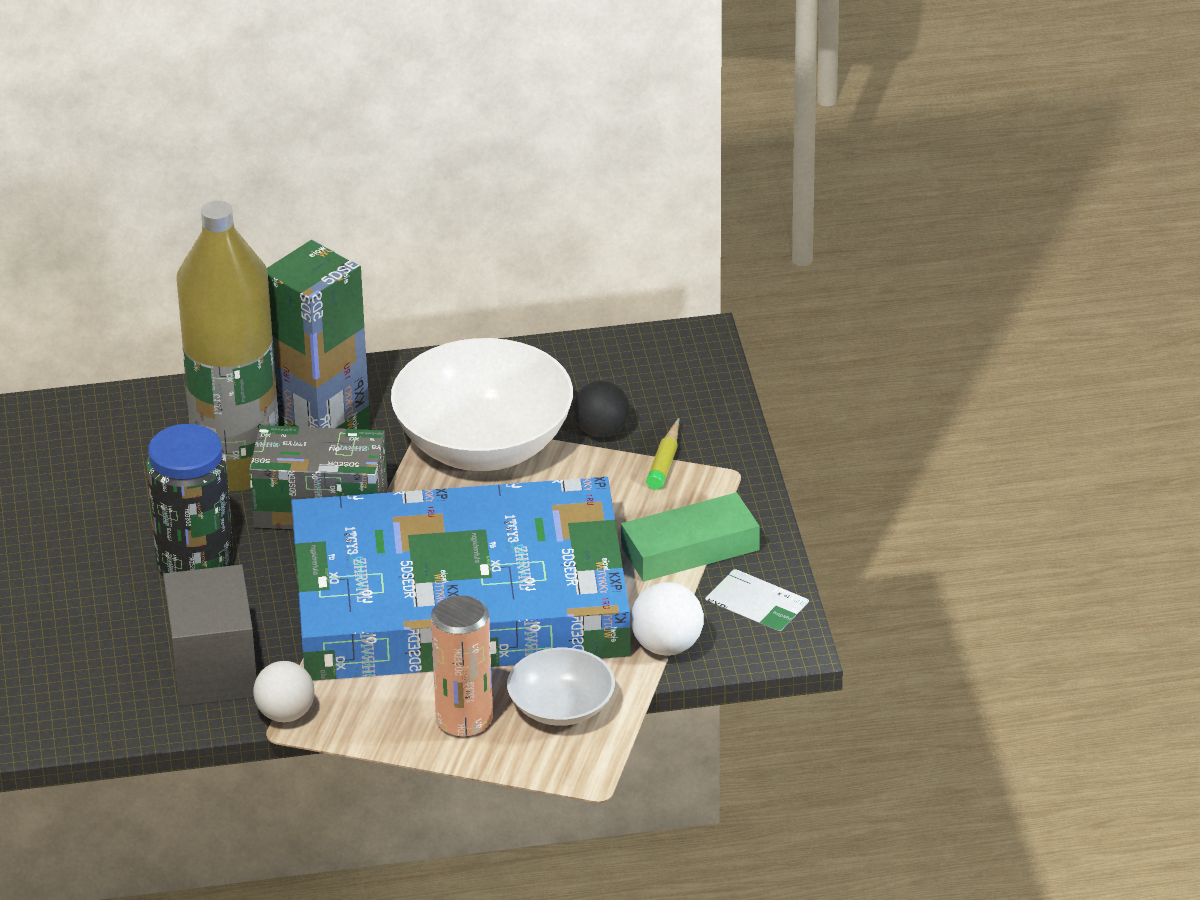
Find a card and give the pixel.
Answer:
(757, 600)

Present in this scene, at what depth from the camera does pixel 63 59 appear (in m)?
4.62

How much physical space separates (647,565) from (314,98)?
62.2 centimetres

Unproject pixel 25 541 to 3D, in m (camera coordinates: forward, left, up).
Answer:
(4.537, 0.561, -0.089)

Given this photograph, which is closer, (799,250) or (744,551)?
(744,551)

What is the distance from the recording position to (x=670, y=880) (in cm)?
535.3

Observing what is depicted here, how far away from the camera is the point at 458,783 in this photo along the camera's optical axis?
209.47 inches

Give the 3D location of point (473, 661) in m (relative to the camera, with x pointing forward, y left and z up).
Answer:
(4.246, 0.116, -0.193)

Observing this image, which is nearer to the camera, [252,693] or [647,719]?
[252,693]

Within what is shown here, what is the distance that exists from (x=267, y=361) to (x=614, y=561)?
404 mm

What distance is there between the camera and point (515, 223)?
15.881 ft

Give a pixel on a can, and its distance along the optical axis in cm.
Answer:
(462, 665), 424.5 cm

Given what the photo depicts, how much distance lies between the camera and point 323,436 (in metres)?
4.54

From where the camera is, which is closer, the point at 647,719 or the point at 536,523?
the point at 536,523

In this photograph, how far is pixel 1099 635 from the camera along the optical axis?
223.44 inches

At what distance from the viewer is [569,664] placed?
4358 mm

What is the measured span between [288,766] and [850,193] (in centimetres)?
151.3

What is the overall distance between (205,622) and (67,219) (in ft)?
2.02

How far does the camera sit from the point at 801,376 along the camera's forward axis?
608.3 centimetres
